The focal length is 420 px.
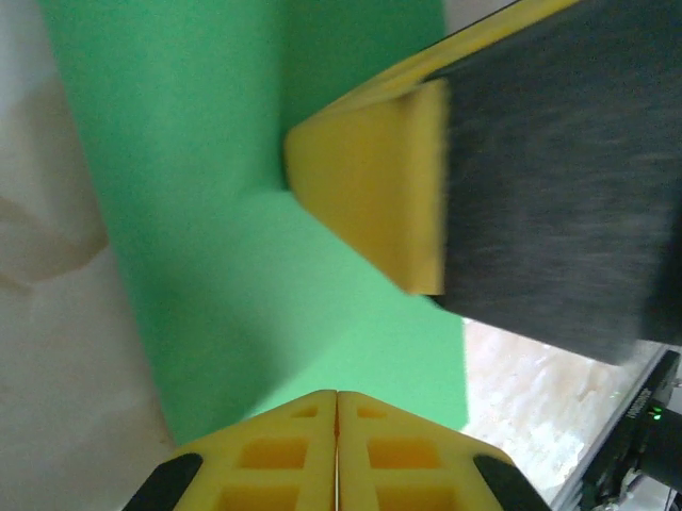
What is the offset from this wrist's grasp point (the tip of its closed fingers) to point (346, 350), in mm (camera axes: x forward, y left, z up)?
(19, -3, 10)

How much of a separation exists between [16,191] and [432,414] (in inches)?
5.41

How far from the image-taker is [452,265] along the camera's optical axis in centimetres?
6.4

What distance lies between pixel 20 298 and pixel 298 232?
0.052 m

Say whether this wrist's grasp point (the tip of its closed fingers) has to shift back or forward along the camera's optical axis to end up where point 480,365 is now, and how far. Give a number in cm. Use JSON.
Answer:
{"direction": "forward", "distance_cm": 7.1}

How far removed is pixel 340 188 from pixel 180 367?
0.048 metres

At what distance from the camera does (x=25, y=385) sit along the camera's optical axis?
0.219ft

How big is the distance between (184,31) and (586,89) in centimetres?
6.1

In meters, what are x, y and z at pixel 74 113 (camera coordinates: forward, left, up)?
(0.062, 0.039, 0.022)

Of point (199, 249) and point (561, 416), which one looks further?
point (561, 416)

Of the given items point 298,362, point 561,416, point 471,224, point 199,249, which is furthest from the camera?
point 561,416

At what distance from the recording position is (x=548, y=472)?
259 mm

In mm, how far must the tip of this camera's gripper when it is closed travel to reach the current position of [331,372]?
18

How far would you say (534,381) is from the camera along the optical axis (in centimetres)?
20.6

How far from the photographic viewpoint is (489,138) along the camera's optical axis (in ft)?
0.177

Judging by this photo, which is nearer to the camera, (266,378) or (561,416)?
(266,378)

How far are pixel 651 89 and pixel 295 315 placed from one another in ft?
0.249

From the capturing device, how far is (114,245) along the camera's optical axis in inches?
2.77

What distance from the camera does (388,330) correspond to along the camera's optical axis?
0.122m

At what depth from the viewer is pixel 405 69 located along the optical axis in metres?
0.075

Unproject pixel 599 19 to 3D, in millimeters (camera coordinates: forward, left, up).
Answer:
(46, -29, 26)

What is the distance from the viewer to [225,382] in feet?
0.298

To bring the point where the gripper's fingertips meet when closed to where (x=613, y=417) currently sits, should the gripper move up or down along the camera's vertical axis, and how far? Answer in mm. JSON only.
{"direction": "down", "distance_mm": 97}

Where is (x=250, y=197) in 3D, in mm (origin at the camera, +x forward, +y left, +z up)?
(84, 17, 12)

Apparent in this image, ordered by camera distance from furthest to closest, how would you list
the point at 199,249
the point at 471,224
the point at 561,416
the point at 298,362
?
1. the point at 561,416
2. the point at 298,362
3. the point at 199,249
4. the point at 471,224

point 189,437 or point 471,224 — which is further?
point 189,437
